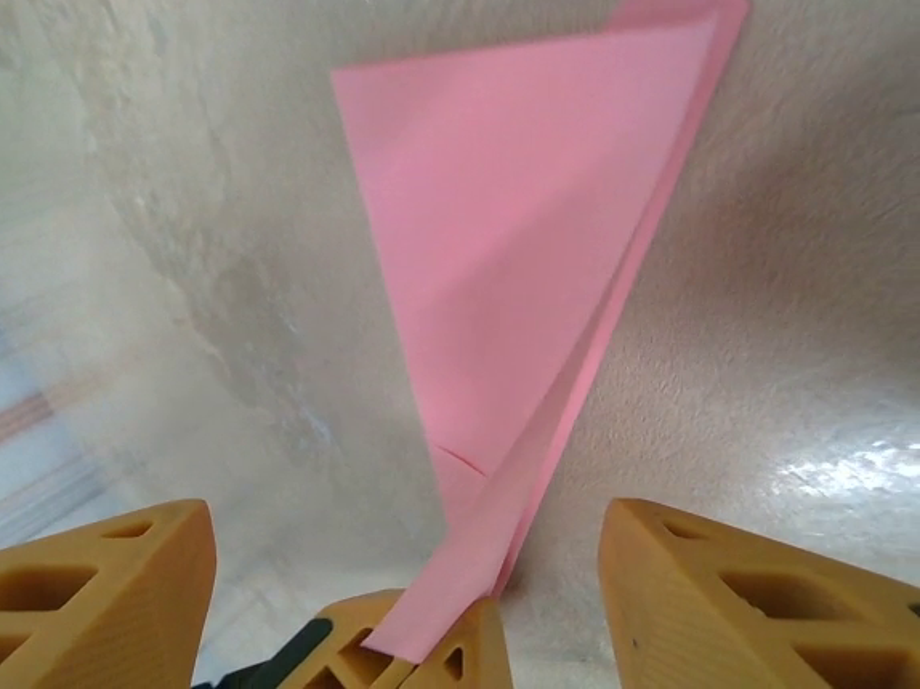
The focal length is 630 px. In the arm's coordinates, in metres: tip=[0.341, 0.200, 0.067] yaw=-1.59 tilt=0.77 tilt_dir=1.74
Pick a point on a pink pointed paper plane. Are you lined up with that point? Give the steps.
Pink pointed paper plane: pixel (520, 167)
Going straight down, the gripper lands at: (596, 359)
Offset right in the picture ≈ -0.022 m
Offset up in the picture ≈ 0.036 m
Picture right, in the arm's axes = (cos(yaw), sin(yaw)) = (cos(-1.59), sin(-1.59)) = (-0.019, -1.000)
Picture up, in the arm's axes = (-sin(yaw), cos(yaw)) = (1.000, -0.019)
Move = offset right × picture right + offset up × picture up = -0.022 × (-0.019, -1.000) + 0.036 × (1.000, -0.019) = (0.036, 0.021) m
Goal = tip + move = (0.341, 0.200) + (0.036, 0.021) = (0.377, 0.221) m
Length of the move = √(0.036² + 0.021²) = 0.042 m
Lined up (within 0.02 m)? 0.042 ≥ 0.02, so no
